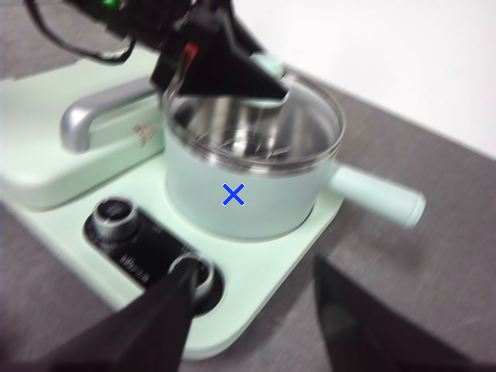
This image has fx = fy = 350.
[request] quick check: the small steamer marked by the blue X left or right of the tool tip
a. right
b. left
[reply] b
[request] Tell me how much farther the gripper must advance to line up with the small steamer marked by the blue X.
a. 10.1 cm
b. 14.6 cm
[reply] b
